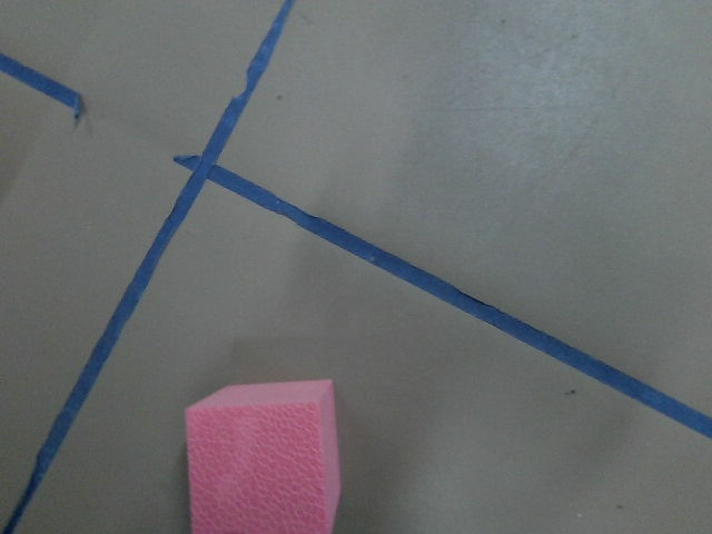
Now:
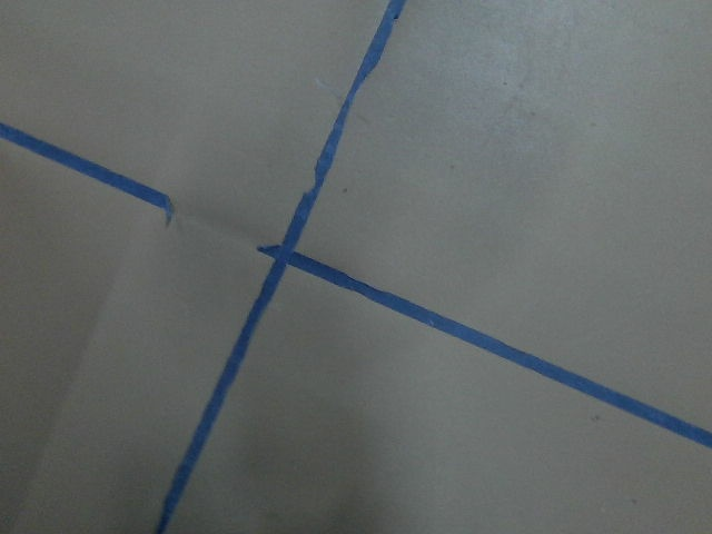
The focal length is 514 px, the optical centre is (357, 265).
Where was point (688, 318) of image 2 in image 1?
[685, 272]
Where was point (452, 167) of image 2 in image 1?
[406, 77]
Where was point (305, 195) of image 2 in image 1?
[233, 100]
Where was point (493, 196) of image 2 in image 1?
[452, 112]
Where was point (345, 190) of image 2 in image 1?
[280, 97]
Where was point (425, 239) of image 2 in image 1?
[369, 159]
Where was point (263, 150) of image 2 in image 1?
[190, 48]
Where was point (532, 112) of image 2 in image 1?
[503, 19]
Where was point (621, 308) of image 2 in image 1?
[602, 254]
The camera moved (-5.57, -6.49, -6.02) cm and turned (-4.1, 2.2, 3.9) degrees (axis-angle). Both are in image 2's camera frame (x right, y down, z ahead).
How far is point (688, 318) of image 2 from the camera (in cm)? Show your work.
In image 1: (685, 272)
Lens distortion: small
Without the rotation = (685, 272) rotated by (4.1, -2.2, -3.9) degrees = (657, 214)
Shift in y = 214 - 318 = -104 px
Pixels from centre = 214 - 265 = -51 px
Depth = (focal length * move down - pixels from centre * move ahead) / shift = (514 * (-6.49) - (-51) * (-6.02)) / (-104) = (-3335.86 - 307.02) / (-104) = -3642.88 / (-104) = 35.0 cm
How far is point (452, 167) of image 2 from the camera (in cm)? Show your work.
In image 1: (406, 77)
Lens distortion: small
Without the rotation = (406, 77) rotated by (4.1, -2.2, -3.9) degrees = (373, 32)
Shift in y = 32 - 167 = -135 px
Pixels from centre = 32 - 265 = -233 px
Depth = (focal length * move down - pixels from centre * move ahead) / shift = (514 * (-6.49) - (-233) * (-6.02)) / (-135) = (-3335.86 - 1402.66) / (-135) = -4738.52 / (-135) = 35.1 cm
